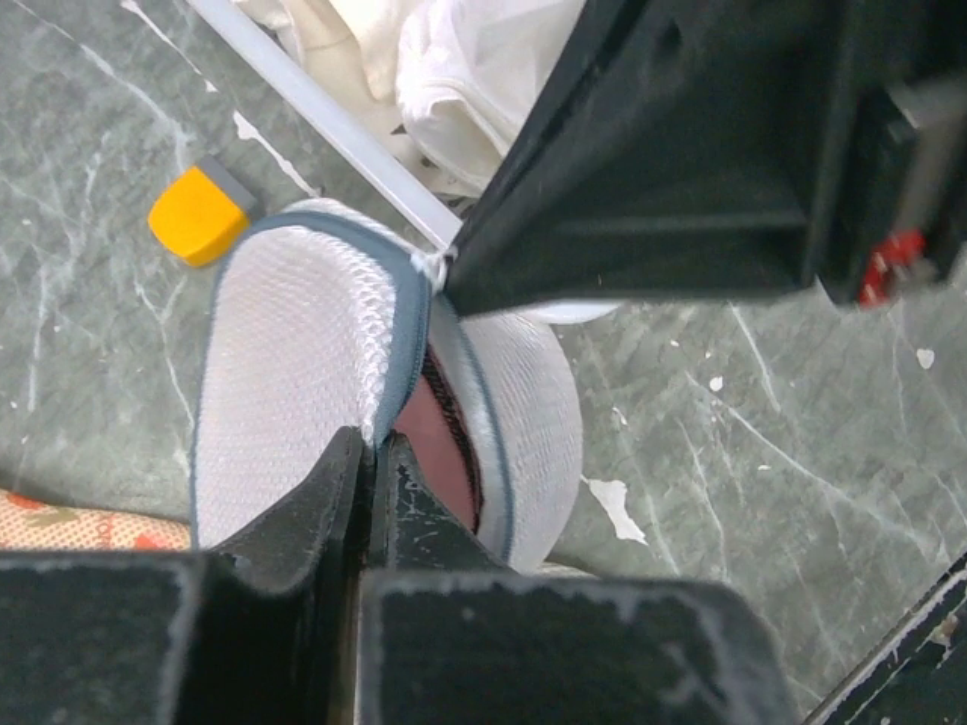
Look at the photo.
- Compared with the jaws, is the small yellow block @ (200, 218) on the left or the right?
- Left
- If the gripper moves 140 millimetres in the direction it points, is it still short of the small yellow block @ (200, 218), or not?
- Yes
